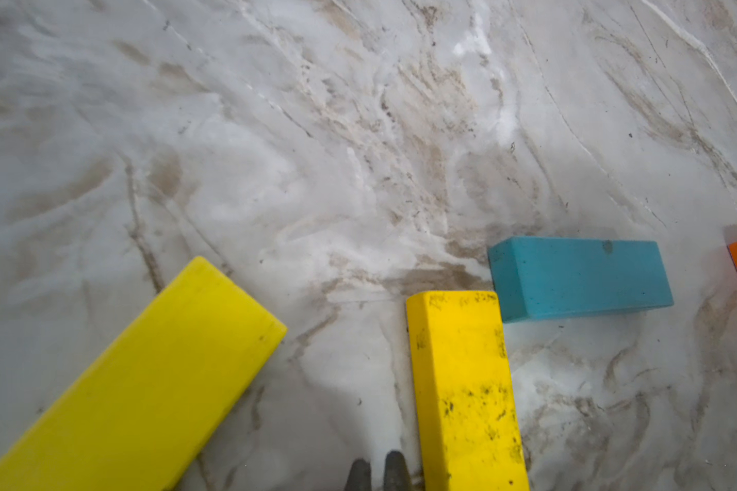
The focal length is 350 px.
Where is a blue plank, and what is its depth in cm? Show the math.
Pixel: (577, 277)
Edge pixels: (577, 239), (584, 316)
Apparent size = √((584 − 577)² + (316 − 239)²) = 77 px
True size ≈ 3.0 cm
Depth = focal length × true size ÷ apparent size = 350 × 3.0 ÷ 77 = 13.6 cm
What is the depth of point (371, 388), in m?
0.112
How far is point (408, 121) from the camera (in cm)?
14.4
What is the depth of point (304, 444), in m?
0.101
